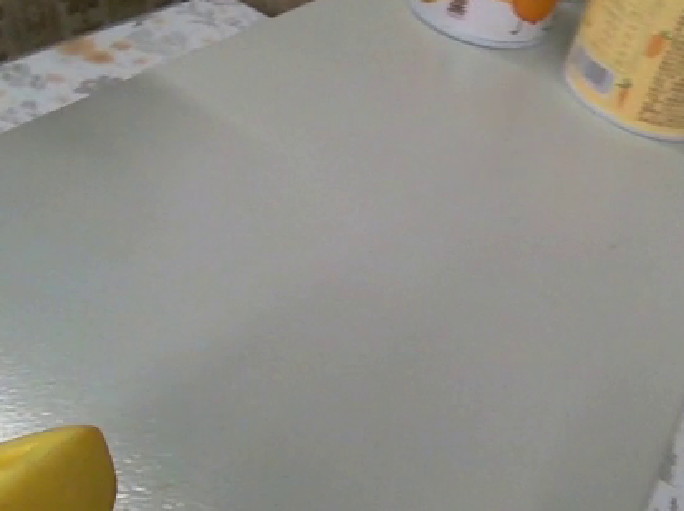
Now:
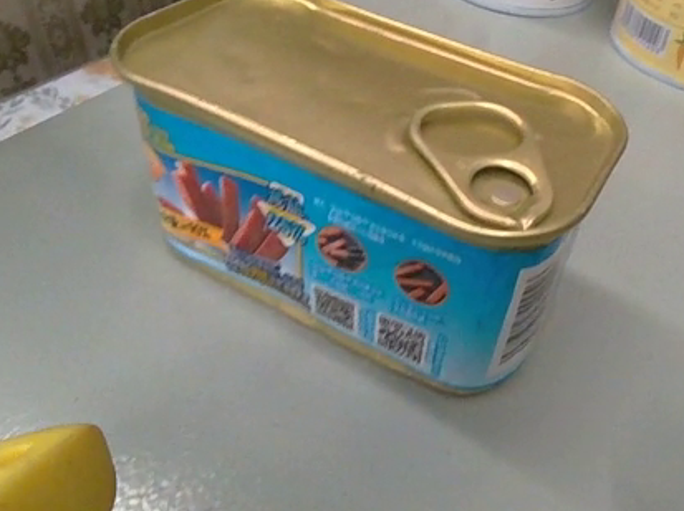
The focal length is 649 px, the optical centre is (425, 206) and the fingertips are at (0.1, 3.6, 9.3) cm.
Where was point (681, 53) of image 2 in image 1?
[623, 96]
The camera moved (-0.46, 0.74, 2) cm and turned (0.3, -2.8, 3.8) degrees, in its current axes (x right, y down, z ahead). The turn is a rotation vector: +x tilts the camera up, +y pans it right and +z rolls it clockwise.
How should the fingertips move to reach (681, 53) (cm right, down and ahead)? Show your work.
In image 1: (623, 96)
Lens distortion: small
Without the rotation = (623, 96) rotated by (-0.3, 2.8, -3.8) degrees = (650, 84)
Shift in x = 650 − 681 = -31 px
Pixels from centre = 650 − 425 = 225 px
Depth = (focal length × move right − pixels from centre × move ahead) / shift = (649 × (-0.46) − 225 × 2) / (-31) = (-298.54 − 450) / (-31) = -748.54 / (-31) = 24.1 cm
Right of the camera = (x − centre x) × depth / focal length = (681 − 425) × 24.1 / 649 = 9.5 cm
Down from the camera = (y − centre y) × depth / focal length = (53 − 206) × 24.1 / 649 = -5.7 cm
From the fingertips = (right, down, depth) − fingertips = (9.5, -5.7, 24.1) − (0.1, 3.6, 9.3) = (9.4, -9.3, 14.8) cm
Would closing now pinch that exact spot? no
